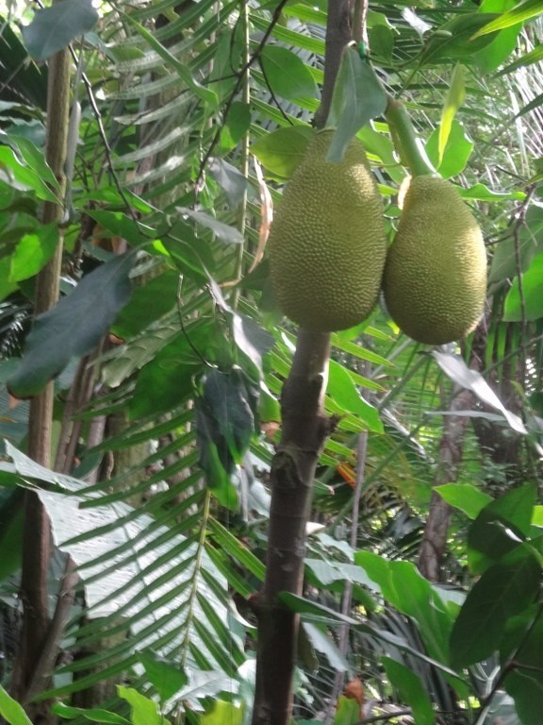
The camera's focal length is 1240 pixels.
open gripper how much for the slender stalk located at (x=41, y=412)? Roughly 0.04 m.
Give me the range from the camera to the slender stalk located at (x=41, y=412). Roughly 2.57 m.
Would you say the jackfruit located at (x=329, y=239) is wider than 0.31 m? No.
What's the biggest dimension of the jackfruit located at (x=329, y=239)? Roughly 0.29 m.
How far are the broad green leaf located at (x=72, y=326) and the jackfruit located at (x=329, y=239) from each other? Roughly 0.39 m.
